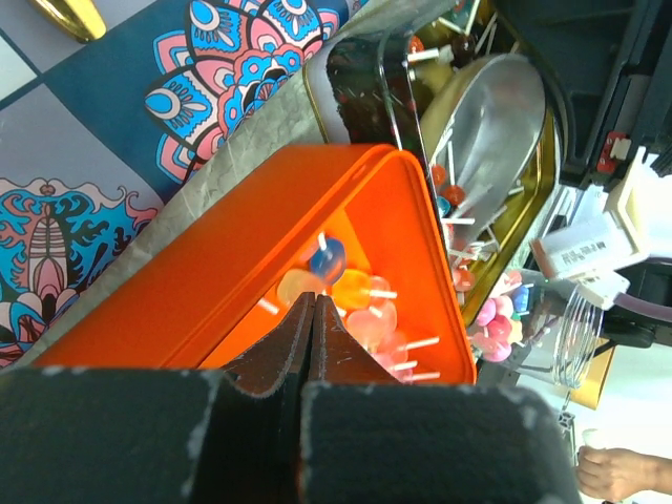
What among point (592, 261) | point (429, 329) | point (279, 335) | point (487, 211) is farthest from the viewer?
point (487, 211)

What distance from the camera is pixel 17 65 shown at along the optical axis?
0.11 m

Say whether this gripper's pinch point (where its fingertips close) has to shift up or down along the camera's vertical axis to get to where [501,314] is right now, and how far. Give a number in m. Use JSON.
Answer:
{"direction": "down", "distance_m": 0.032}

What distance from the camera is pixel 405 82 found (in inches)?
6.32

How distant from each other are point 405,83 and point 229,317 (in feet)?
0.37

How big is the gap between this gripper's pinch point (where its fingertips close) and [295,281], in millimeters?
52

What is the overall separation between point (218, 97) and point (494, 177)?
186mm

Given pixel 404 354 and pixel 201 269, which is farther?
pixel 404 354

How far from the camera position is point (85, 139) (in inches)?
4.94

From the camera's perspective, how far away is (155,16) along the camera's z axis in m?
0.14

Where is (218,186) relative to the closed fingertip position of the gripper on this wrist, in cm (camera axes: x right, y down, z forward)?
(-4.1, -4.6, 1.9)

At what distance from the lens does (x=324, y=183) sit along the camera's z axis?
0.470 feet

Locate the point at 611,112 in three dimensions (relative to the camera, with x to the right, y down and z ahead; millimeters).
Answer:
(138, -71, 202)

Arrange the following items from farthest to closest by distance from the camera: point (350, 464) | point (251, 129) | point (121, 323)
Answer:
point (251, 129) → point (121, 323) → point (350, 464)

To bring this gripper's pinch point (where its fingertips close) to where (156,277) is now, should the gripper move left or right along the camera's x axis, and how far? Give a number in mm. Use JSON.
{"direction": "left", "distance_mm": 54}

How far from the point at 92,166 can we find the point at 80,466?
121 millimetres

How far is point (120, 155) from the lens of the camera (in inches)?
5.14

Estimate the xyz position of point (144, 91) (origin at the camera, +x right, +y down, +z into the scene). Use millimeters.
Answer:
(-63, -54, 135)

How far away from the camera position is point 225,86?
149mm

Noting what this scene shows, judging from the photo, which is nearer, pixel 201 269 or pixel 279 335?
pixel 279 335

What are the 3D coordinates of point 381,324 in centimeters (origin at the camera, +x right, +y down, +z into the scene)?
(2.8, 4.2, 24.7)

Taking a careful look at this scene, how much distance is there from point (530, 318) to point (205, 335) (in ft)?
1.04

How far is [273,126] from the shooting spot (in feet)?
0.59

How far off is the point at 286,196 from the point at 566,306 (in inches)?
10.83

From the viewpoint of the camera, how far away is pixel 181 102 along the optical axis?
141 mm

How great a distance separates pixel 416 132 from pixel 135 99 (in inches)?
4.17

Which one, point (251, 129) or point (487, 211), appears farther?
point (487, 211)
